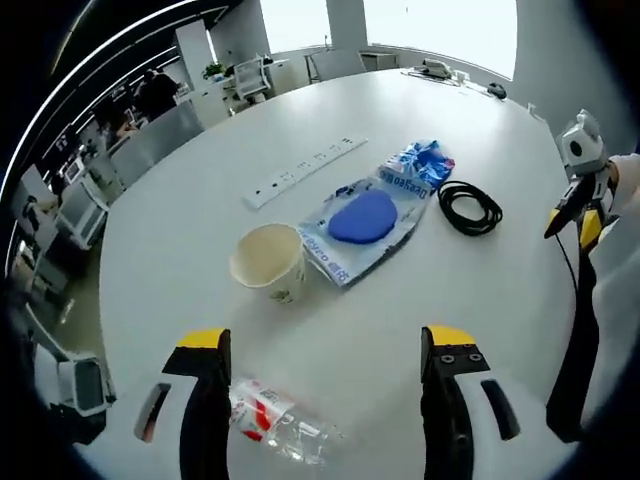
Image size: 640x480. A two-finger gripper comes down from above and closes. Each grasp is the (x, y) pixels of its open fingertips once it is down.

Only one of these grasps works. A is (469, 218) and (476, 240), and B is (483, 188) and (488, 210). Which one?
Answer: A

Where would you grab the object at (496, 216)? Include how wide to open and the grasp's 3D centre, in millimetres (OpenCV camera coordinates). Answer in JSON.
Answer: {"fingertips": [[475, 213], [501, 231]], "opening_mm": 54, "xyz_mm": [260, -24, 263]}

